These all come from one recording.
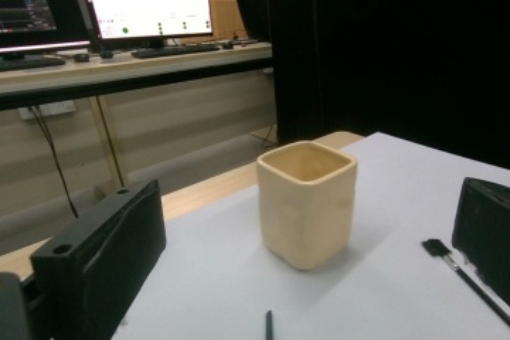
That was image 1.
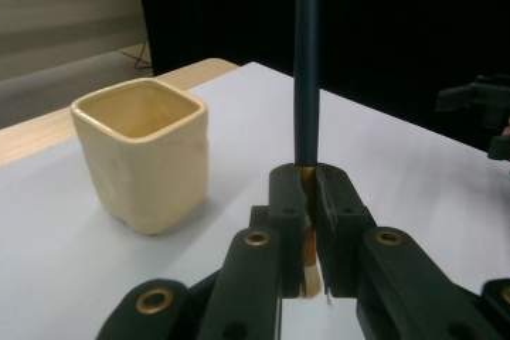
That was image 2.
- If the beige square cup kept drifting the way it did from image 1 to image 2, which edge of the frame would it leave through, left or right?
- left
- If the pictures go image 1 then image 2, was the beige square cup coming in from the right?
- yes
